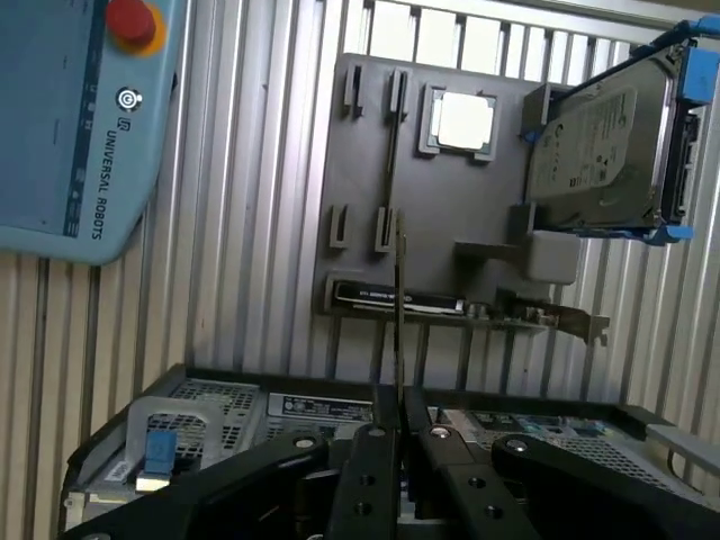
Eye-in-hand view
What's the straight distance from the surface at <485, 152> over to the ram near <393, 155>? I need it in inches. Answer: 3.1
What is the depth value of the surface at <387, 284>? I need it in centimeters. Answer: 37.5
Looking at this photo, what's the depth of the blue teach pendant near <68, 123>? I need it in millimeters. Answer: 314
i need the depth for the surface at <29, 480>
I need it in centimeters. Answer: 36.5
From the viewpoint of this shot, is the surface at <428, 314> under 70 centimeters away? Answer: yes
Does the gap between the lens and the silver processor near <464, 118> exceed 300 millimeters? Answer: yes
